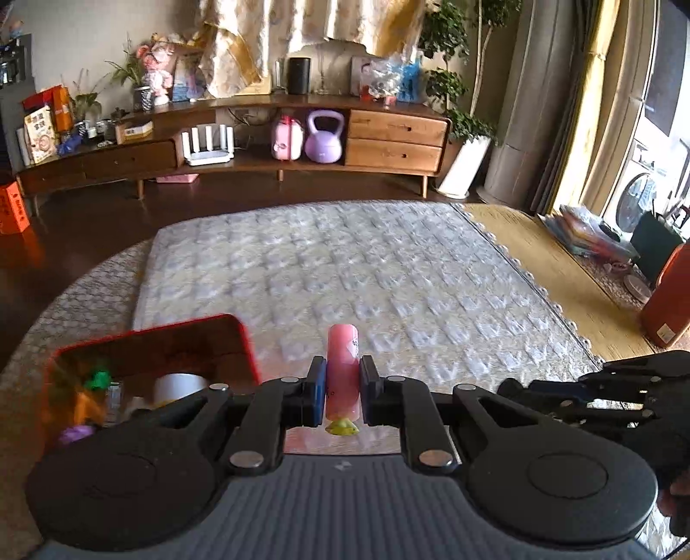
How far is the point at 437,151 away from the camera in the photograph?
1.516m

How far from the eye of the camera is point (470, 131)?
1434mm

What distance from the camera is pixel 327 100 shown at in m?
1.410

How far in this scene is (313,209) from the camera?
494 mm

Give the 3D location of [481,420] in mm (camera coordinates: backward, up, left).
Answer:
(-71, -33, -35)

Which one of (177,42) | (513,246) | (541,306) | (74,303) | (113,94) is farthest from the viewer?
(113,94)

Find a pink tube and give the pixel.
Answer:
(342, 371)

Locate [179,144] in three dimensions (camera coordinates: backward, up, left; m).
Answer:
(-1.336, 0.701, 0.799)

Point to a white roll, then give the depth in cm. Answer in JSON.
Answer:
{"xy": [179, 386], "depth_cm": 20.0}

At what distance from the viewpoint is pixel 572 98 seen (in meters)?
1.133

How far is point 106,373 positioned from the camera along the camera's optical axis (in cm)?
22.8

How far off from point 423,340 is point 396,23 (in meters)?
1.679

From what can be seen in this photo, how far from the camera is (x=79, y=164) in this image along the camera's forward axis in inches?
46.77

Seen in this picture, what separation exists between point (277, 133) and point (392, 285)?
128.9cm

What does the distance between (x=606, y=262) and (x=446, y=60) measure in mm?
1434

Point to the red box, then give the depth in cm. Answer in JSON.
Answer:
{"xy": [242, 332], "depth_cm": 23.7}

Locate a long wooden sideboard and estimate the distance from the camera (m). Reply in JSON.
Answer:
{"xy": [259, 147], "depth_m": 1.607}

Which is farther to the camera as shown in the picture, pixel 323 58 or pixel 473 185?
pixel 473 185

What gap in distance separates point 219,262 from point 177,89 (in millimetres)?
1571

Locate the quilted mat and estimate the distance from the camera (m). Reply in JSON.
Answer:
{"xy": [345, 267], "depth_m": 0.402}

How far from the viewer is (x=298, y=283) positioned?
370 mm

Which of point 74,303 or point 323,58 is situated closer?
point 74,303
